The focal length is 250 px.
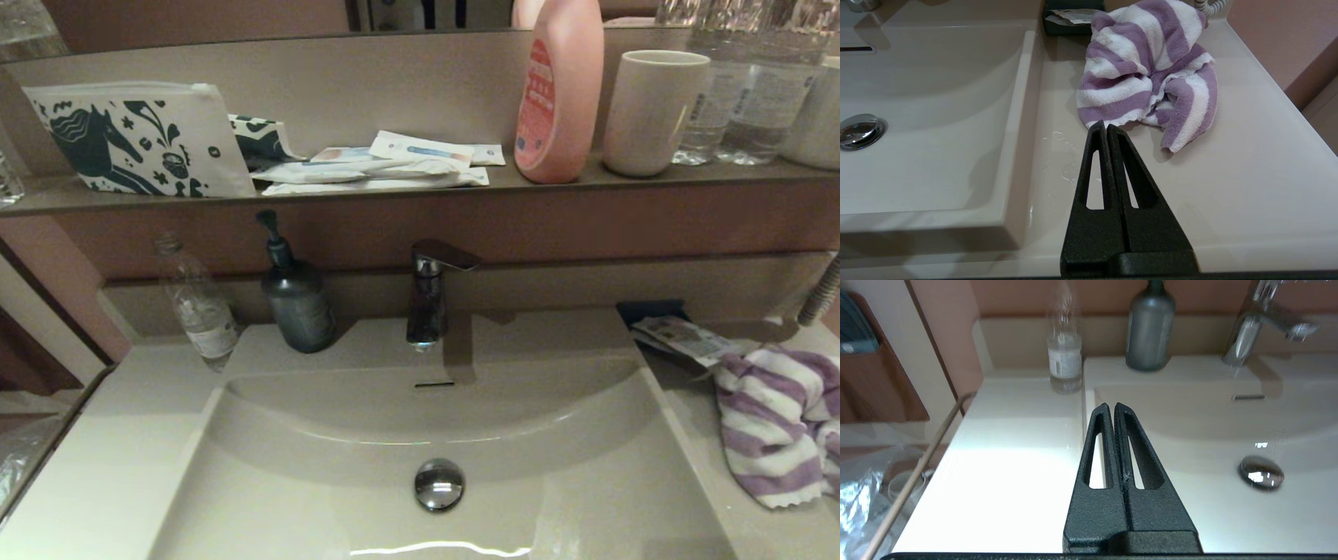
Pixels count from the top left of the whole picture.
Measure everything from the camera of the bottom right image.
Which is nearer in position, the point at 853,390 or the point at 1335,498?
the point at 1335,498

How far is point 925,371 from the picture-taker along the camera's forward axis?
0.559m

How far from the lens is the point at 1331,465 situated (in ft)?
1.407

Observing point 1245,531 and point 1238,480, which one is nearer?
point 1245,531

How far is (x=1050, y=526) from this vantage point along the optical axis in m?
0.308

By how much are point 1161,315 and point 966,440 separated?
386 millimetres

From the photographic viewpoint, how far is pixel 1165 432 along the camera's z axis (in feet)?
1.619

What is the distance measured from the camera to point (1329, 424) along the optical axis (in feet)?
1.556

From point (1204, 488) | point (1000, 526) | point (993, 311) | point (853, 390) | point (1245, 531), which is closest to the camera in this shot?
point (1000, 526)

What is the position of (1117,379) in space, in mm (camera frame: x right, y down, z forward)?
(53, -84, 467)

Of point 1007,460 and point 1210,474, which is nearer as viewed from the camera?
point 1007,460

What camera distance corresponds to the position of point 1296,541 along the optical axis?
0.347m

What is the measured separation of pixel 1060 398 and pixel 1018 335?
154mm

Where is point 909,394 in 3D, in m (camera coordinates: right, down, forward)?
(-0.427, -0.071, 0.593)

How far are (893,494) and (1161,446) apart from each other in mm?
657

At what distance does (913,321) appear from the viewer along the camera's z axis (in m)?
0.481

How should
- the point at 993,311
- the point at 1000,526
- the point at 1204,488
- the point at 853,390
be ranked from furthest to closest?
the point at 853,390 → the point at 993,311 → the point at 1204,488 → the point at 1000,526

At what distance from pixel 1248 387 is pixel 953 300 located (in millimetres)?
572

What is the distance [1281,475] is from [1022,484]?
0.423 m

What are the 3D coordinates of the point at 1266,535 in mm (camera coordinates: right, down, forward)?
(253, 159, 355)

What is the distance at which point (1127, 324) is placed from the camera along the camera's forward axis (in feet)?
1.634

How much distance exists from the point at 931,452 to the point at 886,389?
0.265 meters

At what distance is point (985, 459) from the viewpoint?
0.391 metres
